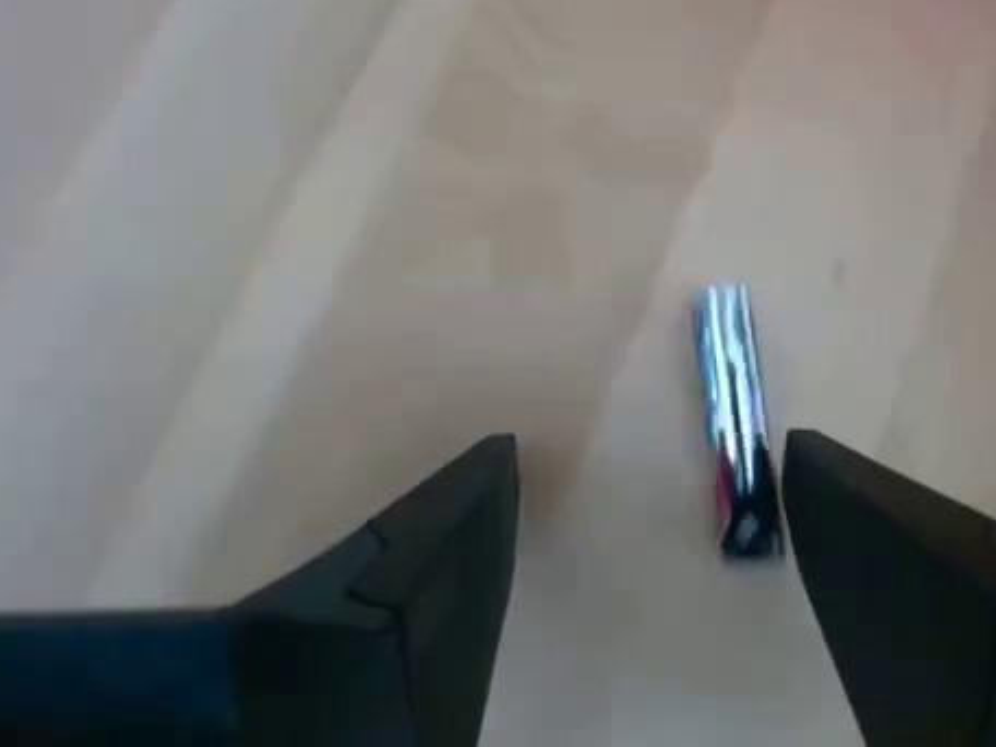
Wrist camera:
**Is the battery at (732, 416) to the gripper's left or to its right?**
right

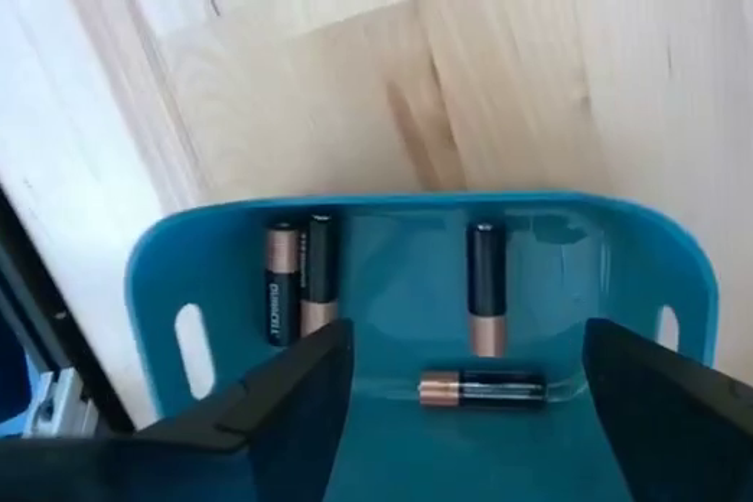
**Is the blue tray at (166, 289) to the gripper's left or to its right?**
left

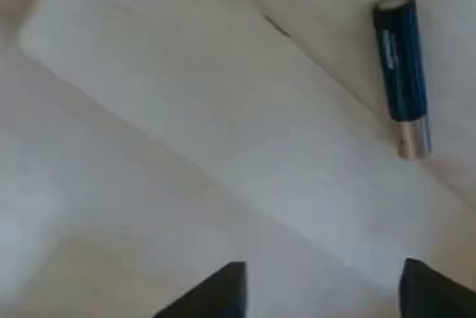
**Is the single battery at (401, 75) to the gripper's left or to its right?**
right

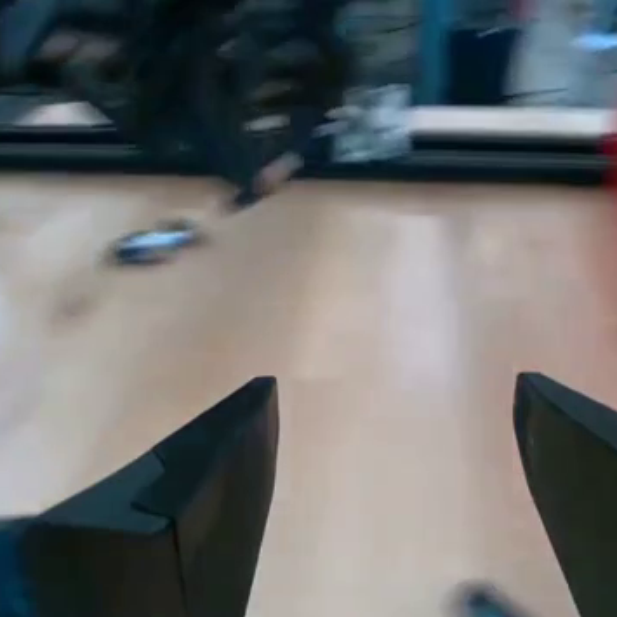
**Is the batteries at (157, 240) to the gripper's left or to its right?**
left

